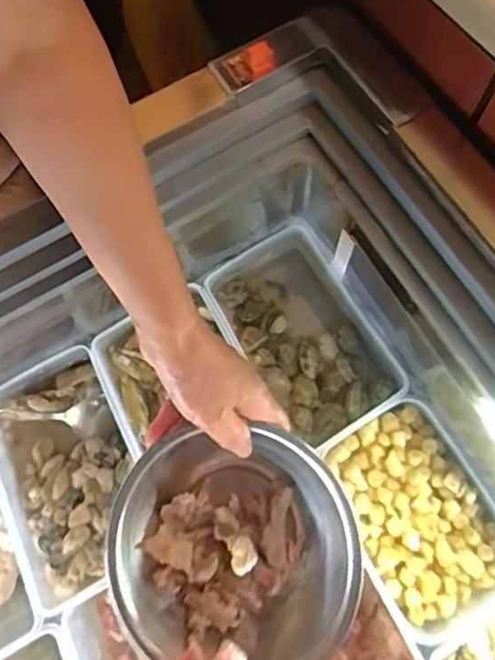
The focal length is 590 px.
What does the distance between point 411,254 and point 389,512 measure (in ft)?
0.815

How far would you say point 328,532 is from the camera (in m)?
0.466

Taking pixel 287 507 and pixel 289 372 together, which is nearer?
pixel 287 507

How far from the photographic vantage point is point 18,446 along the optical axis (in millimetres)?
630

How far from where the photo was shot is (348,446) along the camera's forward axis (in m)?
0.588

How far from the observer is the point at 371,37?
447mm

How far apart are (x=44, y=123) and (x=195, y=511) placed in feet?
1.004

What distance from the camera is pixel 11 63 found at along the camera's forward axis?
287mm

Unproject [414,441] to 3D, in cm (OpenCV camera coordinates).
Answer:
(14.9, 8.7, 59.2)

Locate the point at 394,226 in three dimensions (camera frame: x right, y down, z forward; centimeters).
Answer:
(10.9, -8.2, 44.1)

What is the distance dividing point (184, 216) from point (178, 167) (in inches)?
1.53

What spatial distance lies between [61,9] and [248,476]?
36.3 cm

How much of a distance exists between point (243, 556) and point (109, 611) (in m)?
0.218

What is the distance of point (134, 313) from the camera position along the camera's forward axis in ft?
1.285

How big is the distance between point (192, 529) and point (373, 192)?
283mm

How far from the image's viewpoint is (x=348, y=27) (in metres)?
0.461

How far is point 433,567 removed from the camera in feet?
1.903

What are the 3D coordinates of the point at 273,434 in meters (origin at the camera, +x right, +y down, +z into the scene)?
(0.017, 0.063, 0.451)

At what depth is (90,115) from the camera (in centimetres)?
32.6
